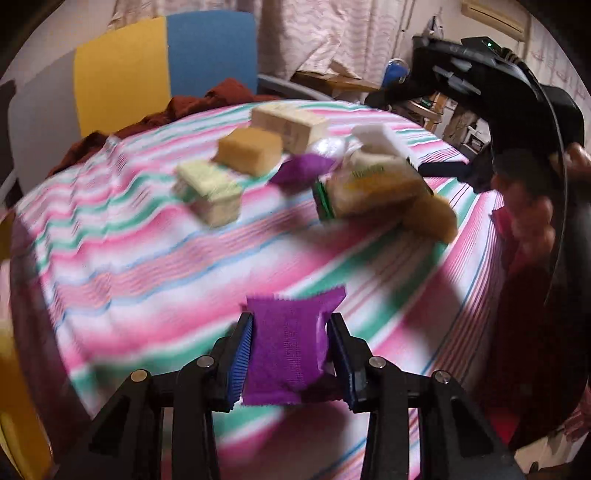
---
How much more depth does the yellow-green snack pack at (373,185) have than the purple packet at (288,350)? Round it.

0.10 meters

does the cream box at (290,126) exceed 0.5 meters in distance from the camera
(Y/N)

N

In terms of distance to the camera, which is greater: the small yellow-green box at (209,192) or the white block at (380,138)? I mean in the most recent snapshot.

the white block

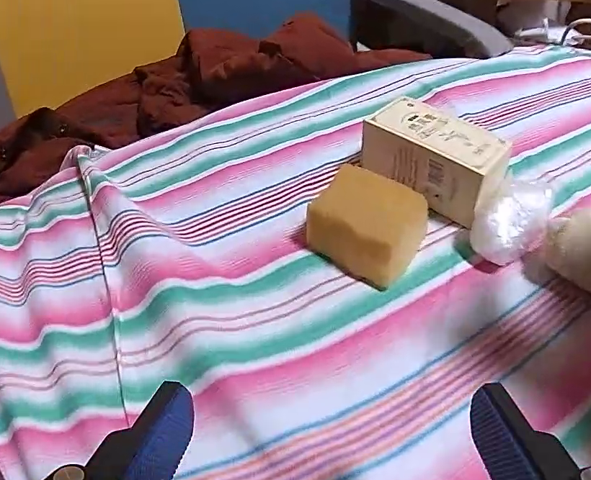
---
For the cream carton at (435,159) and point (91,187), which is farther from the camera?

point (91,187)

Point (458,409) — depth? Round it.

0.20 meters

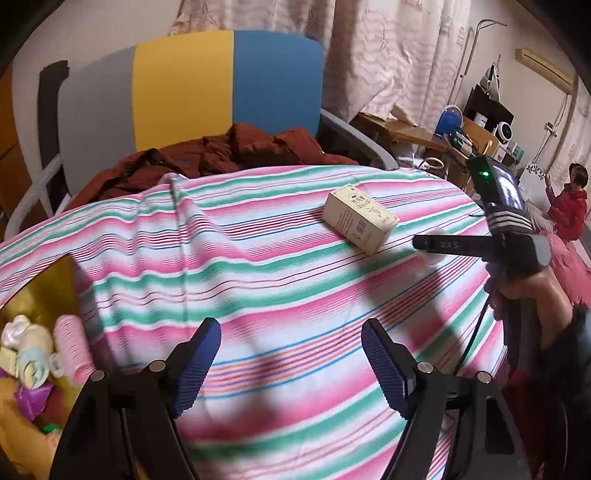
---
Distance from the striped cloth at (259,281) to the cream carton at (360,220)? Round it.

0.15 meters

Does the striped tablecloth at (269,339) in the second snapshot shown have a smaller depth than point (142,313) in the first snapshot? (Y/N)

N

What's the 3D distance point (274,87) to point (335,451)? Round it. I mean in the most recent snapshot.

0.99 meters

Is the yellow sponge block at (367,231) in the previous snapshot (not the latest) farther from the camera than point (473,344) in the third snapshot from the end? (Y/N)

Y

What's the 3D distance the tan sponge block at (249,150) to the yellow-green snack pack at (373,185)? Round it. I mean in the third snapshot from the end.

0.13 meters

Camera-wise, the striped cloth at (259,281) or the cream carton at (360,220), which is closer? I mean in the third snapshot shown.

the striped cloth

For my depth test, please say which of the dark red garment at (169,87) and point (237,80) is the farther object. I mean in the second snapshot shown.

the dark red garment at (169,87)

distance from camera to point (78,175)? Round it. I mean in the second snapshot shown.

0.38 meters

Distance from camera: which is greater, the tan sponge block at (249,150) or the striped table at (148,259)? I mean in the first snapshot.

the tan sponge block

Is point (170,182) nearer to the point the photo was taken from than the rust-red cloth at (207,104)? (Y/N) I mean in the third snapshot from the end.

Y

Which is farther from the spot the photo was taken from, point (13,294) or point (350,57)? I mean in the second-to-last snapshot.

point (350,57)

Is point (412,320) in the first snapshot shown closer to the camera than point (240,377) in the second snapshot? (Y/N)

Y

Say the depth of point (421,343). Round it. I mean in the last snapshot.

0.22 meters

